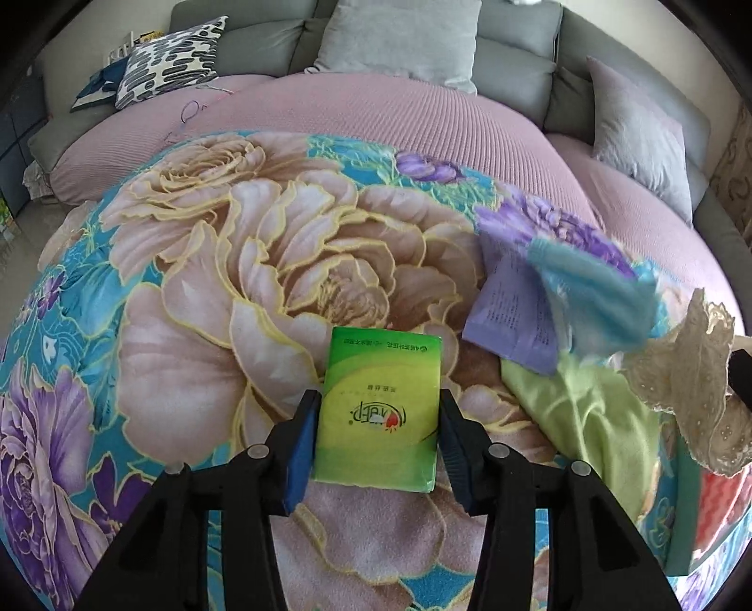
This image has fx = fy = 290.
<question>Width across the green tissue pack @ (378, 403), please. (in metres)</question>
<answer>It measures about 0.044 metres.</answer>
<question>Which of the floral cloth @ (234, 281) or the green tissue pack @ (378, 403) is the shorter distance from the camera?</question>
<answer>The green tissue pack is closer to the camera.</answer>
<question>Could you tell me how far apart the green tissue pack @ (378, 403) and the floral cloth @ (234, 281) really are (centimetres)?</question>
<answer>I get 11.0 centimetres.</answer>
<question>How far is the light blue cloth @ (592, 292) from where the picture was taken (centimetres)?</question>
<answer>Somewhere near 11.9 centimetres.</answer>
